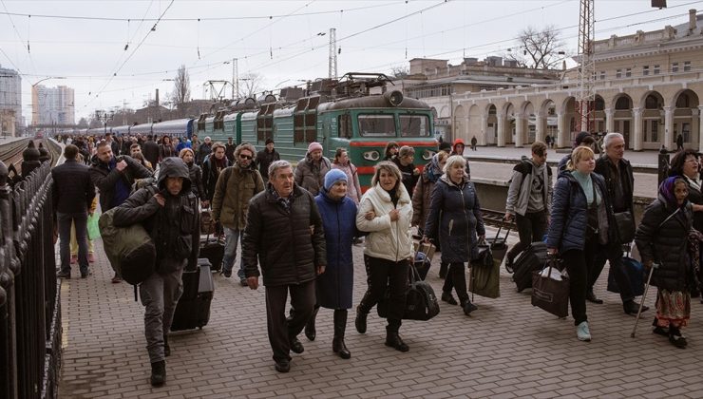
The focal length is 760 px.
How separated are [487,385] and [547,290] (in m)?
1.79

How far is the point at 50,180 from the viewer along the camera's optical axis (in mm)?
8070

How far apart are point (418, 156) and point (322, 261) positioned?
13435 millimetres

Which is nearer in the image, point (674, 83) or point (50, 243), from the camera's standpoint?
point (50, 243)

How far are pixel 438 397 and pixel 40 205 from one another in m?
3.19

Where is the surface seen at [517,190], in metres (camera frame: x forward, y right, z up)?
(9.67, 2.12, 0.12)

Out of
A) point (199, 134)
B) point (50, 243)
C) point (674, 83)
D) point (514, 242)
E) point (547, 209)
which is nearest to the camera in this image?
point (50, 243)

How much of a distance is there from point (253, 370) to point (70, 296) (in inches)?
149

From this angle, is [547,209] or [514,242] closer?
[547,209]

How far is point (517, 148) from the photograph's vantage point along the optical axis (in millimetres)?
67875

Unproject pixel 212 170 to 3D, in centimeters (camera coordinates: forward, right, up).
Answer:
(1206, -222, 46)

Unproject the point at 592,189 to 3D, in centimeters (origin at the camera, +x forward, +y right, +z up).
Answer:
(734, 234, 10)

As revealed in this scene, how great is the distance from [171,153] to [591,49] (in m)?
35.6

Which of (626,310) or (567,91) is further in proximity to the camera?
(567,91)

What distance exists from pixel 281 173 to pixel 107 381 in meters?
2.20

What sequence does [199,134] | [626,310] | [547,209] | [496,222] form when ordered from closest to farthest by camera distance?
[626,310] < [547,209] < [496,222] < [199,134]

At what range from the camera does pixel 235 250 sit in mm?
10320

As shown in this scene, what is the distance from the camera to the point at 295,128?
897 inches

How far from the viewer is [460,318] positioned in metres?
8.16

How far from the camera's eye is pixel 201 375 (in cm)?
629

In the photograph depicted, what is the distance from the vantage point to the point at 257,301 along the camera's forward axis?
8.92 meters

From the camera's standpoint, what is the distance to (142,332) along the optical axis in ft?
24.9

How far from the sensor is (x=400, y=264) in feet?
22.9
